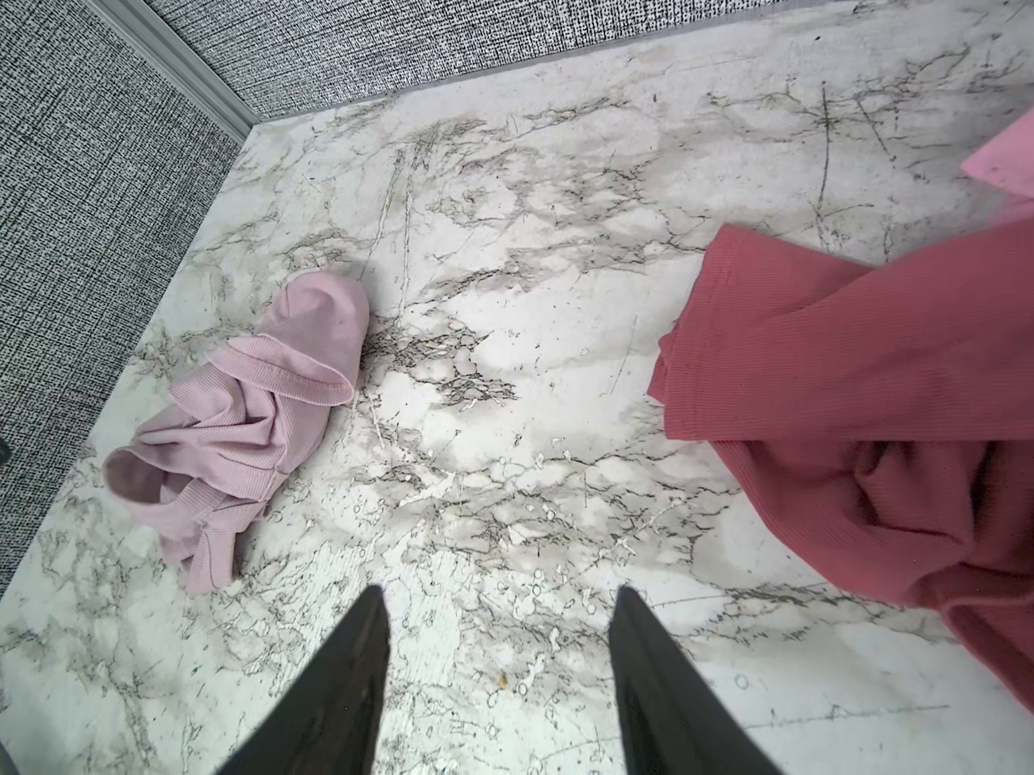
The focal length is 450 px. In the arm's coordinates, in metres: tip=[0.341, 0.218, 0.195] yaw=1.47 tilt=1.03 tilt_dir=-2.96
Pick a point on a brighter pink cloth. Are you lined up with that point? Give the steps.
Brighter pink cloth: at (203, 466)
Spot straight below the gripper: (639, 614)
Offset right in the image ≈ -0.302 m
Offset up in the image ≈ 0.098 m
Image right, in the arm's axes = (cos(yaw), sin(yaw)) = (cos(1.47), sin(1.47)) = (0.101, 0.995)
Image up, in the arm's axes = (-sin(yaw), cos(yaw)) = (-0.995, 0.101)
Move = offset right * image right + offset up * image up = -0.302 * (0.101, 0.995) + 0.098 * (-0.995, 0.101) = (-0.128, -0.291) m
Target = tip + move = (0.341, 0.218) + (-0.128, -0.291) = (0.213, -0.073) m
Distance to move = sqrt((-0.128)^2 + (-0.291)^2) = 0.318 m
Lined up (within 0.02 m)? 0.318 >= 0.02, so no
